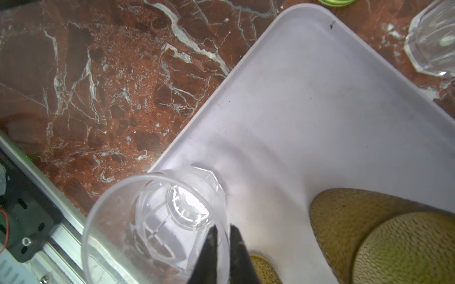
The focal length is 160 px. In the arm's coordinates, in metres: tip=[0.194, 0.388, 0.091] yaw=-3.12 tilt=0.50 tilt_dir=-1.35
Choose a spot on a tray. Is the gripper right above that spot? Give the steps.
Tray: pixel (313, 119)
Going straight down, the gripper lands at: (230, 195)
Offset right in the picture ≈ 0.084 m
Offset up in the picture ≈ 0.075 m
Picture right, in the arm's axes = (cos(yaw), sin(yaw)) = (cos(-3.12), sin(-3.12)) = (-1.000, -0.022)
Picture up, in the arm's axes = (-sin(yaw), cos(yaw)) = (0.022, -1.000)
Move = offset right × picture right + offset up × picture up = 0.084 × (-1.000, -0.022) + 0.075 × (0.022, -1.000) = (-0.082, -0.077) m
Goal = tip + move = (0.194, 0.388) + (-0.082, -0.077) = (0.112, 0.311) m
Distance to move = √((-0.082)² + (-0.077)²) = 0.112 m
Lined up (within 0.02 m)? 0.112 ≥ 0.02, so no
